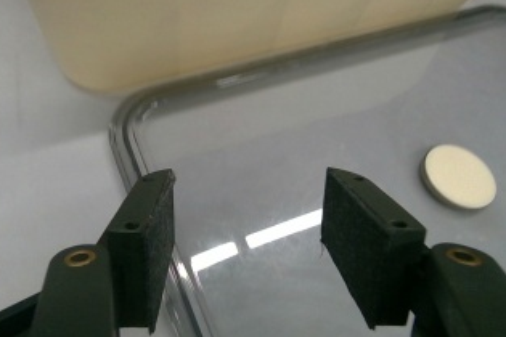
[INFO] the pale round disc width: 3.6 cm
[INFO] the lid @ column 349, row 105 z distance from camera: 19.4 cm
